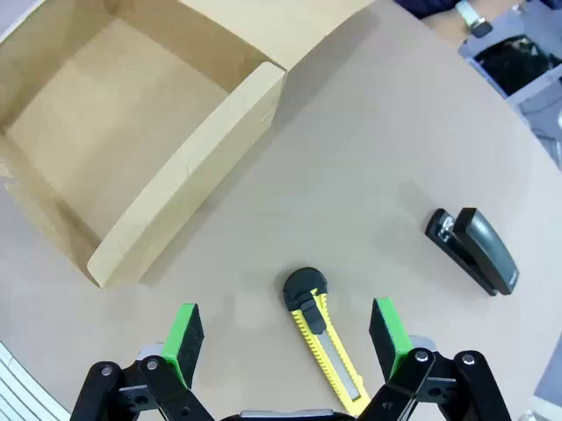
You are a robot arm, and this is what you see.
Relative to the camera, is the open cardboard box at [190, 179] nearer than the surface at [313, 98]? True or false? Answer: true
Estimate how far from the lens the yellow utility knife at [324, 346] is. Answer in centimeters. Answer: ~25.2 centimeters
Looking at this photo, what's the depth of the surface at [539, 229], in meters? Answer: ~0.313 meters
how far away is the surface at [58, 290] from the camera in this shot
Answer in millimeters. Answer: ~225 millimeters
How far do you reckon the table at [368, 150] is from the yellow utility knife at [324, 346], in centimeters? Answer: ~18.3 centimeters
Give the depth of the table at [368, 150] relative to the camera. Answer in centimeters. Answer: ~28.8 centimeters
